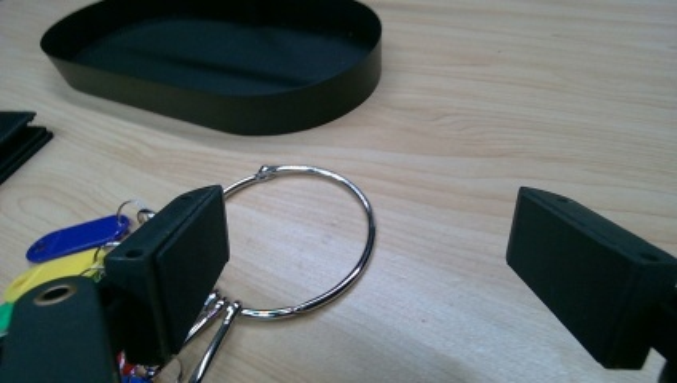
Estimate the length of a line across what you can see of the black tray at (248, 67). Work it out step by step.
True span ≈ 24.0 cm
Edges: (56, 67), (379, 67)
Span in the image = 379 − 56 = 323 px
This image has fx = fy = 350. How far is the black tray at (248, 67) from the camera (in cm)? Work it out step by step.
Depth = focal length × true span ÷ span in the image = 350 × 24.0 ÷ 323 = 26.0 cm
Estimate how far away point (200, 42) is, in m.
0.319
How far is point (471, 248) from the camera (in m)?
0.154
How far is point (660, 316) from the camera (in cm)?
6.1
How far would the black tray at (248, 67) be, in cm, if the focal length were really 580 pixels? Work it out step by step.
Depth = focal length × true span ÷ span in the image = 580 × 24.0 ÷ 323 = 43.1 cm
